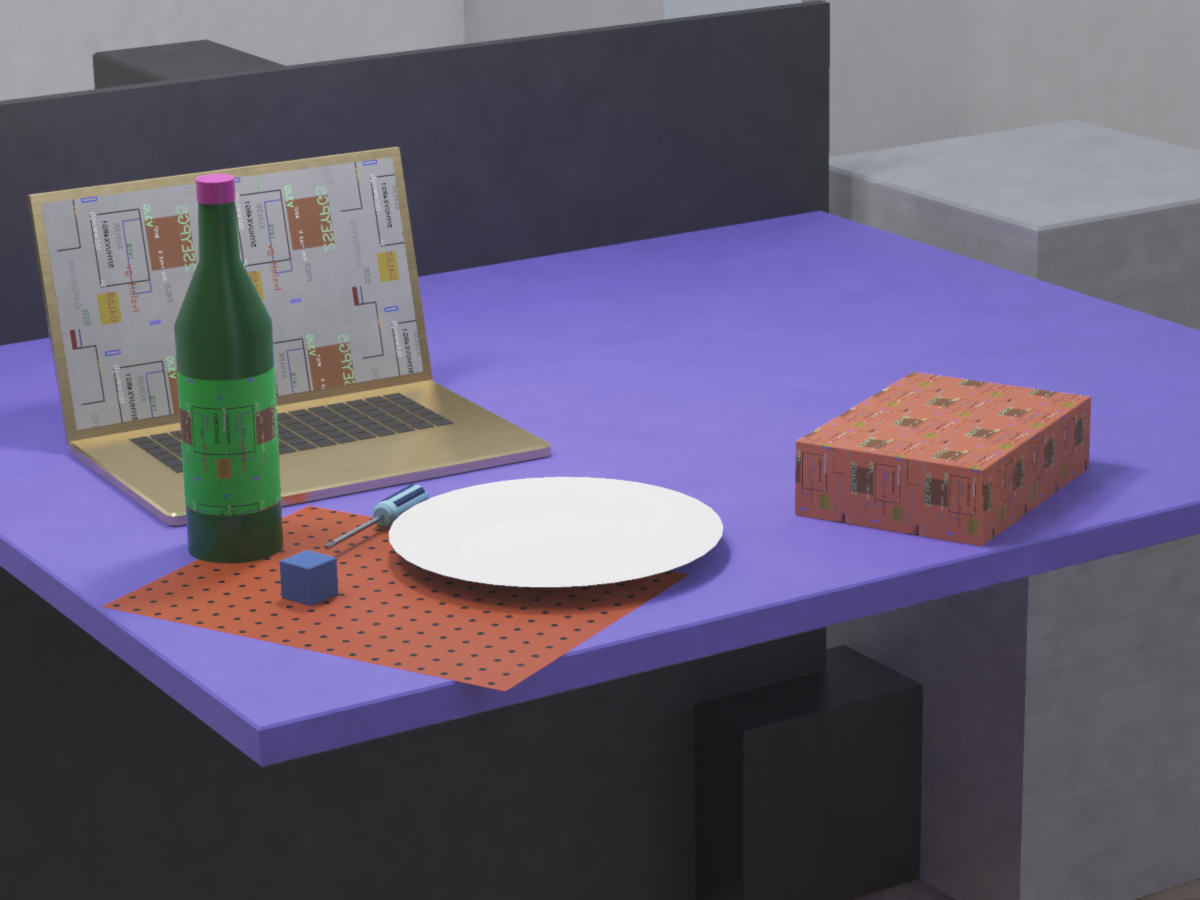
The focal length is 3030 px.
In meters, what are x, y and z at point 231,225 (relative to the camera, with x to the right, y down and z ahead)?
(-0.284, -0.173, 2.334)

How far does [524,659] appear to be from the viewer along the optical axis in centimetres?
218.1

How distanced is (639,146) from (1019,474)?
1.021 meters

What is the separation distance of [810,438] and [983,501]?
6.28 inches

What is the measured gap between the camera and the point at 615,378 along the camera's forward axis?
112.73 inches

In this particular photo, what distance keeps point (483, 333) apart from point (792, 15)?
63.7 cm

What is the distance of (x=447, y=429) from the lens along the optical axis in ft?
8.783

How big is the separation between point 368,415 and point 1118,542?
2.261 ft

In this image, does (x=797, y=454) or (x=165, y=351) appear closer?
(x=797, y=454)

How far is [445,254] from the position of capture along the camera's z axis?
3.256 m

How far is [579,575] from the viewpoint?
7.661 ft

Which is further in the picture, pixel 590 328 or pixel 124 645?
pixel 590 328

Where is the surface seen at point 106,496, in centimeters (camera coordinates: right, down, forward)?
(-41.5, 3.9, 255.3)

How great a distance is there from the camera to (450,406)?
2.744 meters

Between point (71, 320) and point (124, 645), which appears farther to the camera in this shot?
point (71, 320)

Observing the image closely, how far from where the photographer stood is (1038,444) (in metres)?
2.468

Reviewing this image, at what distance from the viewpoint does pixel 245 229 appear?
273.7 cm
